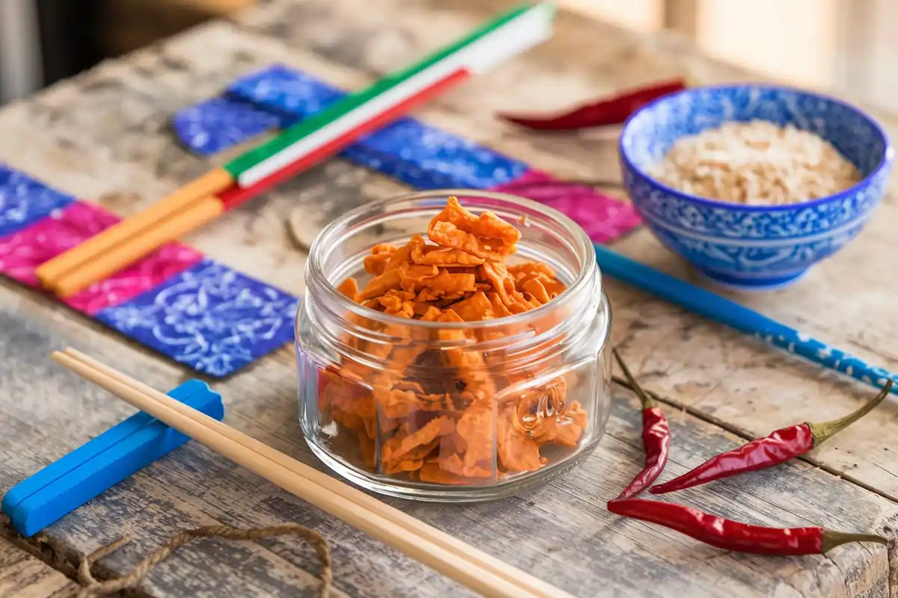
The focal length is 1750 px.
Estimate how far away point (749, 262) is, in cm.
54.7
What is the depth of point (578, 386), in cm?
48.7
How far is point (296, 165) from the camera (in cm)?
64.1
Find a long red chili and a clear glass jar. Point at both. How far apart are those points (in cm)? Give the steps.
Long red chili: pixel (737, 531), depth ≈ 45.9 cm
Clear glass jar: pixel (452, 369), depth ≈ 46.4 cm
Difference across the image ≈ 8.6 cm
Depth difference = 46.4 - 45.9 = 0.5 cm
Total distance = √(difference across the image² + depth difference²) = √(8.6² + 0.5²) = 8.6 cm
